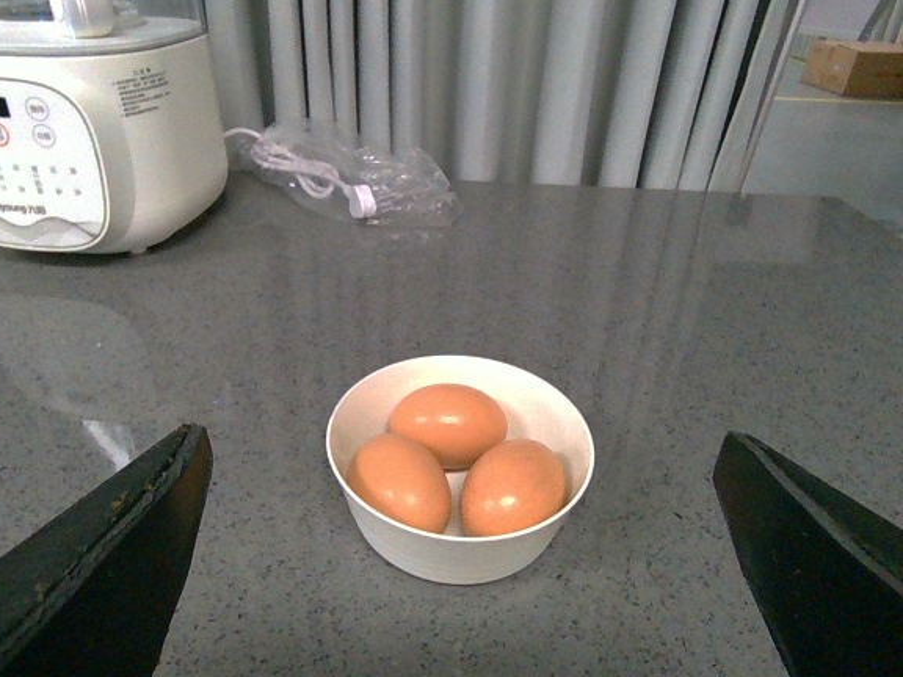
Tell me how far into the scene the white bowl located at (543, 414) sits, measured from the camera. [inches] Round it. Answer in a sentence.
Seen from the camera, the white bowl located at (543, 414) lies at a depth of 12 inches.
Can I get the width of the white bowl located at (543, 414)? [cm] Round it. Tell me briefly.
The white bowl located at (543, 414) measures 11 centimeters across.
